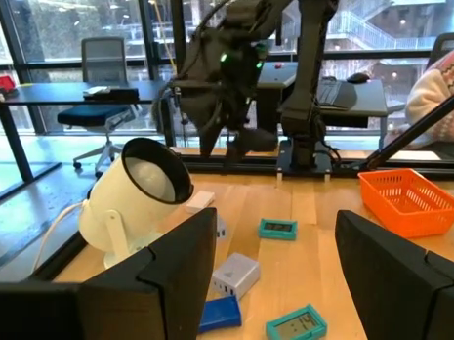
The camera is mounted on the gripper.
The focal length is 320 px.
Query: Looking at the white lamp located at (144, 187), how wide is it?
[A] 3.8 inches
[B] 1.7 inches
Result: [A]
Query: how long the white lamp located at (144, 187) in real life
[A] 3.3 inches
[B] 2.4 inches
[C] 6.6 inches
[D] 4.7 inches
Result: [C]
